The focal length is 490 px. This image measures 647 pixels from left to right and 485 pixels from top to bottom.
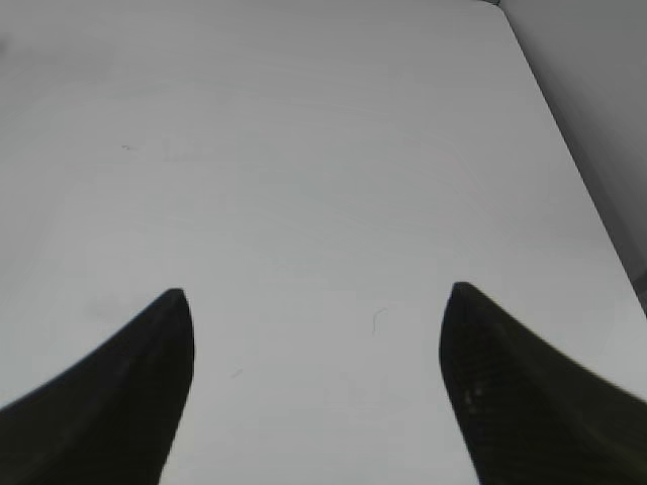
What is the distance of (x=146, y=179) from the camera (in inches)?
16.49

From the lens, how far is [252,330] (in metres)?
0.339

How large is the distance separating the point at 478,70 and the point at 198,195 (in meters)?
0.333

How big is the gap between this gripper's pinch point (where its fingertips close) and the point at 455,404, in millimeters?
35

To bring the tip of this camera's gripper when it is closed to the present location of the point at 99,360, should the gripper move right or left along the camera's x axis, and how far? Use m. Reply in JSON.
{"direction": "left", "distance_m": 0.037}

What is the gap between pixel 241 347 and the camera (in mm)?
332

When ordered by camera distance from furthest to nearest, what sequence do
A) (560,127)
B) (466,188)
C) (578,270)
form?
(560,127) → (466,188) → (578,270)

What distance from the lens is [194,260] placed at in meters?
0.372

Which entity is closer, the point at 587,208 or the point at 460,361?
the point at 460,361

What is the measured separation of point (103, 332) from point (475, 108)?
391 millimetres

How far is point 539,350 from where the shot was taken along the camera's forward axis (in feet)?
0.294

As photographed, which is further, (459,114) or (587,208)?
(459,114)

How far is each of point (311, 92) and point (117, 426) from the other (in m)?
0.458

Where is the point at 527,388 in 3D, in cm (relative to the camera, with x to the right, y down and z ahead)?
(3.3, 2.7, 8.2)

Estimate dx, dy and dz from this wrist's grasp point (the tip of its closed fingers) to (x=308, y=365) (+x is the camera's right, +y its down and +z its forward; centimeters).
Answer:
(-1.0, 6.7, 20.6)

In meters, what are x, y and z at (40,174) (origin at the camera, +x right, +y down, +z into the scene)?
(-0.237, -0.041, 0.416)

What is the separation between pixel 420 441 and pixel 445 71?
38.5 centimetres

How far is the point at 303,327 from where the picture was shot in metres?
0.343

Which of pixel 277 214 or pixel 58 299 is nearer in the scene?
pixel 58 299

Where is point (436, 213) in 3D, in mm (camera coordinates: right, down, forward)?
(92, -9, 413)

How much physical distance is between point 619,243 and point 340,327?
32.2cm

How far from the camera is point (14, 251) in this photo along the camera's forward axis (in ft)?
1.207

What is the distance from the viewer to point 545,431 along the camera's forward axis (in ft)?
0.247

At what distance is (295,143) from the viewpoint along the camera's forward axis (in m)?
0.455

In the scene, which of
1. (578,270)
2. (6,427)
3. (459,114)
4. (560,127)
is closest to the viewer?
(6,427)

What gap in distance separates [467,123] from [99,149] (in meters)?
0.341

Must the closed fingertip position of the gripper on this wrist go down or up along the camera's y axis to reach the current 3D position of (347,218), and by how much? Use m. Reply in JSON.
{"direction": "up", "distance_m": 0.030}
